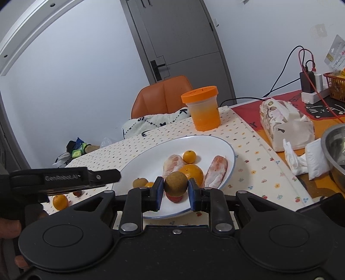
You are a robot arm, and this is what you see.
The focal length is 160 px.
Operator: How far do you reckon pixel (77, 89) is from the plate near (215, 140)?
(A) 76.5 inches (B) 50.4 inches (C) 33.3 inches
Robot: (A) 76.5 inches
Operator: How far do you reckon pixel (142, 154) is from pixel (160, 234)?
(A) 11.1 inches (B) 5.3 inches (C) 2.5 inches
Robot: (A) 11.1 inches
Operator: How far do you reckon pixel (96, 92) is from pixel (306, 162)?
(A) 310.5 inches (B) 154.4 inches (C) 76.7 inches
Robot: (C) 76.7 inches
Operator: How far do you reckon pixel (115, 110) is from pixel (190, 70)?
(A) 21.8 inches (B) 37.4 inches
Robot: (B) 37.4 inches
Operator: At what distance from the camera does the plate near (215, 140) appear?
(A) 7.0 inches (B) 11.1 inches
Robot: (B) 11.1 inches
